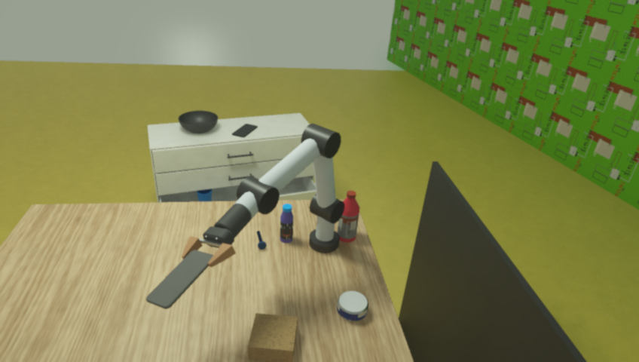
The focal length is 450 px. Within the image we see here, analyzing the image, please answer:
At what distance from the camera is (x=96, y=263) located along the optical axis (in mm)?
1332

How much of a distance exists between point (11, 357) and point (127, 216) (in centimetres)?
57.9

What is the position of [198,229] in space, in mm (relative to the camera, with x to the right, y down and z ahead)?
(-408, 164, 1505)

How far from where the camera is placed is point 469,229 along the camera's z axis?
141.7 centimetres

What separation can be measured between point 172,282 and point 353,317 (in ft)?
1.614

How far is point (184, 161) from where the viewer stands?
7.141ft

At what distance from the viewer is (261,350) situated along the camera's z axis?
1.057m

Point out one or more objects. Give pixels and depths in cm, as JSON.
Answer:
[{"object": "bottle", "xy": [349, 219], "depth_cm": 144.7}, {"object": "box", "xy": [273, 338], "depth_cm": 107.9}, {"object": "phone", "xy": [179, 280], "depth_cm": 96.2}]

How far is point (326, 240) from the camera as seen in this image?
4.708 feet

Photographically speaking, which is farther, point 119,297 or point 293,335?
point 119,297

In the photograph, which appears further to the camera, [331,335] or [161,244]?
[161,244]

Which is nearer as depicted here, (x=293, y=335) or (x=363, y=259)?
(x=293, y=335)

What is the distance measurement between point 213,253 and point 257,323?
1.203 ft

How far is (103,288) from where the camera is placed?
124.8 centimetres

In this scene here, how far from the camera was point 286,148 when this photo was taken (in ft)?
7.682

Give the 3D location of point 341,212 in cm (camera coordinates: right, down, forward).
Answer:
(7.0, 9.9, 140.6)

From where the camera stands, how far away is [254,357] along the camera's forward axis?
107.2cm

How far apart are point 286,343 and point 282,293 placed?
21.8 cm
